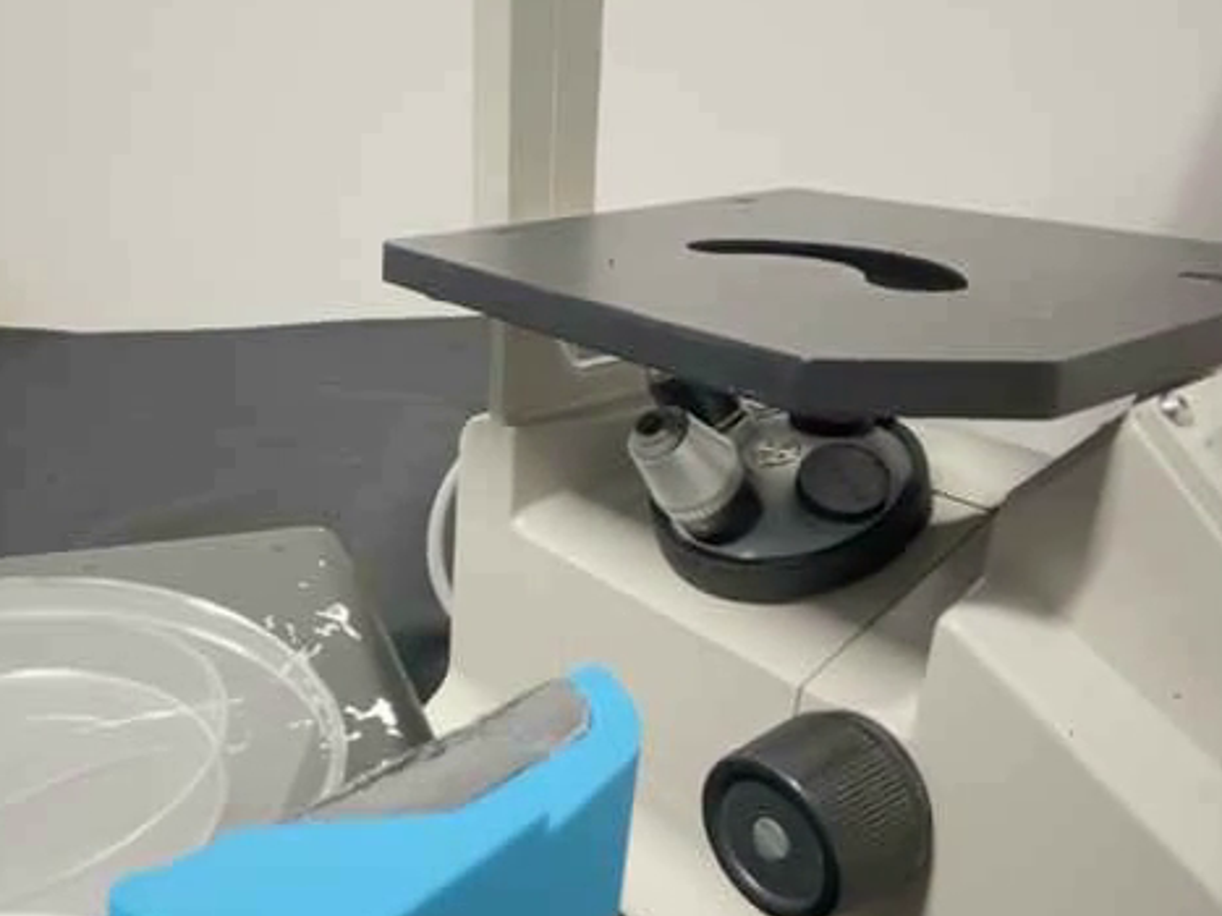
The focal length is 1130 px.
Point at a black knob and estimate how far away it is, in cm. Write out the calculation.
Position in the image: (817, 812)
Edge pixels: (723, 864), (915, 768)
Apparent span = √((915 − 723)² + (864 − 768)²) = 215 px
Physical span ≈ 4.9 cm
Distance = focal length × physical span / apparent span = 1130 × 4.9 / 215 = 25.8 cm
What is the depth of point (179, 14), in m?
0.942
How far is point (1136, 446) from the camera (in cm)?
22.8
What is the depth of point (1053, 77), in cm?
76.8
